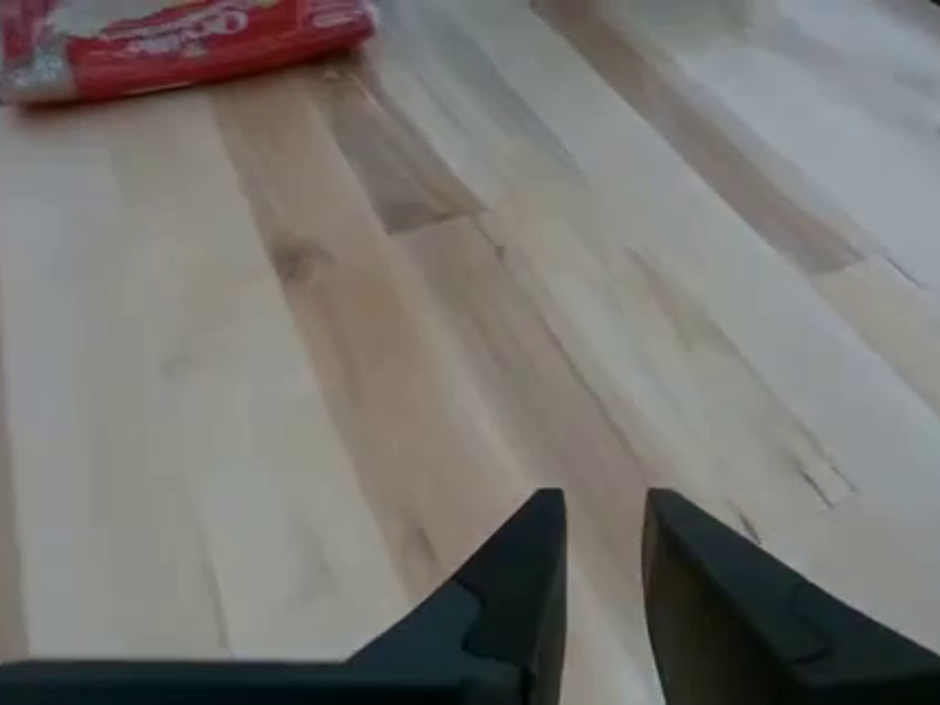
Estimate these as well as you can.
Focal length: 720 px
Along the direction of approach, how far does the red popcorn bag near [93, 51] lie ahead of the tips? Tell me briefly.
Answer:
About 24.0 centimeters, forward only.
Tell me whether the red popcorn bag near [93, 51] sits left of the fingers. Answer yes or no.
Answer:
Yes
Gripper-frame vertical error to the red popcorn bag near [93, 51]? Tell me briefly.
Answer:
Around 8.9 centimeters up, I think.
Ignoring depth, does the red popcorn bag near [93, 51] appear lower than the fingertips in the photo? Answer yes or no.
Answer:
No.
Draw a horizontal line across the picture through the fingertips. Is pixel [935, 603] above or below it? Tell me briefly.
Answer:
In the picture, pixel [935, 603] is below the fingertips.
